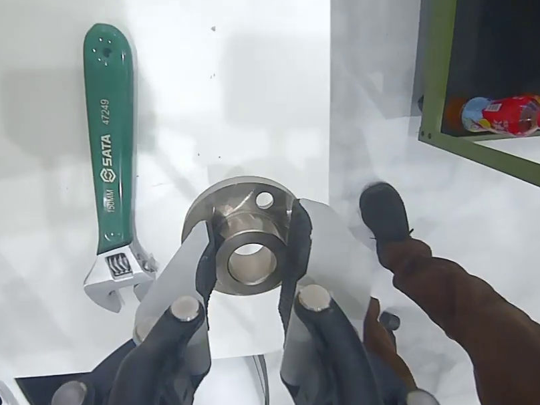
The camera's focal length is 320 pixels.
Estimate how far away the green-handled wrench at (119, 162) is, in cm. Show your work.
Actual size ≈ 15.9 cm
Opposite edges: (119, 30), (120, 309)
Size in pixels = √((120 - 119)² + (309 - 30)²) = 279 px
Distance from the camera = focal length × actual size / size in pixels = 320 × 15.9 / 279 = 18.2 cm
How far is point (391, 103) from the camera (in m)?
0.750
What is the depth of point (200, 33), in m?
0.144
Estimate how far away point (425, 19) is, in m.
0.673
